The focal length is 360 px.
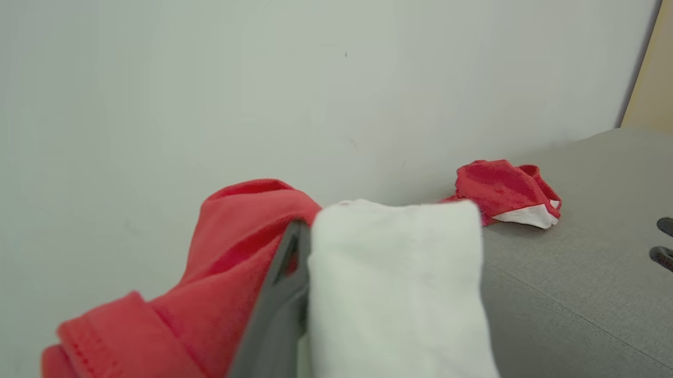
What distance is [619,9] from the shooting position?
1.235m

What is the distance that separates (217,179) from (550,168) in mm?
703

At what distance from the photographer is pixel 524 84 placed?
1.055 m

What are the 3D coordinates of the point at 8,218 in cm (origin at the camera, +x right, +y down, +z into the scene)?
(-43.8, 3.9, 42.9)

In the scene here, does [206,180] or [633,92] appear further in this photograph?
[633,92]

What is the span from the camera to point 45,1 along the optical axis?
38.4 centimetres

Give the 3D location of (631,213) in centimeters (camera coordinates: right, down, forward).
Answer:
(49.2, 4.1, 62.6)

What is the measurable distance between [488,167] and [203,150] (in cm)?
48.2

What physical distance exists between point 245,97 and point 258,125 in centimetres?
5.3

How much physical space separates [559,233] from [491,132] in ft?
1.699

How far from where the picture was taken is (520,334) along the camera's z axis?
0.513 metres

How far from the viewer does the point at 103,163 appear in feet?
1.578

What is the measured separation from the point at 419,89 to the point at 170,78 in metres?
0.526

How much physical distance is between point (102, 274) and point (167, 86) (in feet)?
1.034

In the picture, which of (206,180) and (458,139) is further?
(458,139)

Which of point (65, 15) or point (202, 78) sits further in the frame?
point (202, 78)

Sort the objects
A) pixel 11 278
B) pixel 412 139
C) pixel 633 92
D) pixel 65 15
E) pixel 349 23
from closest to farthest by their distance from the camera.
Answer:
1. pixel 65 15
2. pixel 11 278
3. pixel 349 23
4. pixel 412 139
5. pixel 633 92

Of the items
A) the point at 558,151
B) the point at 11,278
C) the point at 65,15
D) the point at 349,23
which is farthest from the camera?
the point at 558,151

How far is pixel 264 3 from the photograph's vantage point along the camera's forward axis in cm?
54.3

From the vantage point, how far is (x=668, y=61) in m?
1.410

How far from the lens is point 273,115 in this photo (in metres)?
0.619

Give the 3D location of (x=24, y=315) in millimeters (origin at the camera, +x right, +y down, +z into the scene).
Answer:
(-468, 191, 479)

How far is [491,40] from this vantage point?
891mm
